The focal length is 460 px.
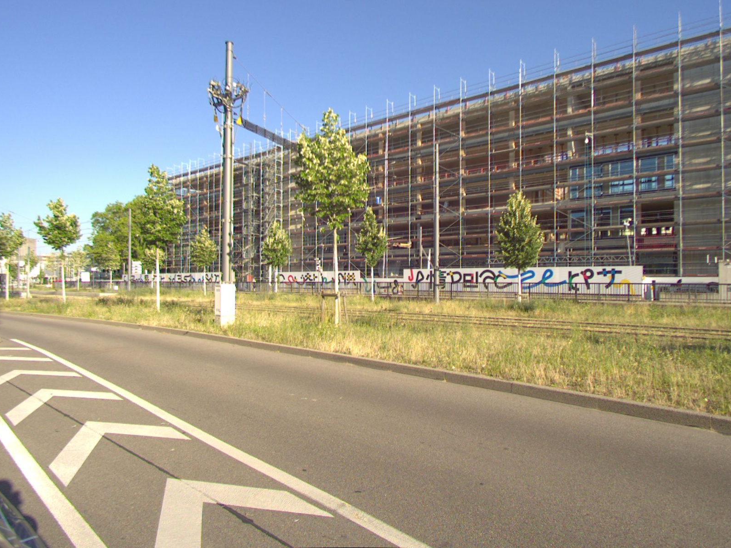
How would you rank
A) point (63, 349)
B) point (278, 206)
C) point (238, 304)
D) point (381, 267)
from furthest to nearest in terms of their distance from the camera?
point (278, 206)
point (381, 267)
point (238, 304)
point (63, 349)

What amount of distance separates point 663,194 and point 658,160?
2749 mm

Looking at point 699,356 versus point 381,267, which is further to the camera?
point 381,267

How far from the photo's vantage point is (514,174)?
45.6 m

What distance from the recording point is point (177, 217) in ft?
61.6

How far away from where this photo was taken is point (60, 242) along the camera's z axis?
80.1ft

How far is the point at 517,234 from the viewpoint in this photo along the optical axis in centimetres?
2400

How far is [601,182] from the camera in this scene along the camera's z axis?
39960mm

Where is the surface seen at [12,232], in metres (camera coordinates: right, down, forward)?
(-24.50, -2.83, 30.97)

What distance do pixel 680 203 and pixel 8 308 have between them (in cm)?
4837

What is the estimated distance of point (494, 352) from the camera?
8.73m

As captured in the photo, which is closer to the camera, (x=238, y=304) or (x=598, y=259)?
(x=238, y=304)

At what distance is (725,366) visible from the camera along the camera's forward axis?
7202 mm

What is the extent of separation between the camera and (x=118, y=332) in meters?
13.3

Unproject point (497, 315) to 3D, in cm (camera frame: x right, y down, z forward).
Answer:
(629, 195, 2201)

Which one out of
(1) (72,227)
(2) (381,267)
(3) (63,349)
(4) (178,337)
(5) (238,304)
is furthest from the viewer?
(2) (381,267)

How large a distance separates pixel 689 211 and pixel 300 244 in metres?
43.9

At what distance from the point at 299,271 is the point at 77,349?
53.8 meters

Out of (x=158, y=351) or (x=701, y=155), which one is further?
(x=701, y=155)

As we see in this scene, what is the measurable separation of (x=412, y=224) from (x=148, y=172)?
3570cm

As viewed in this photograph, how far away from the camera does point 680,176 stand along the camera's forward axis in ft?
122

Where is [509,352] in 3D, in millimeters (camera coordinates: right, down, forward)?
(2628, 1403, 8445)

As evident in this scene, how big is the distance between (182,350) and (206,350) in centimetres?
48
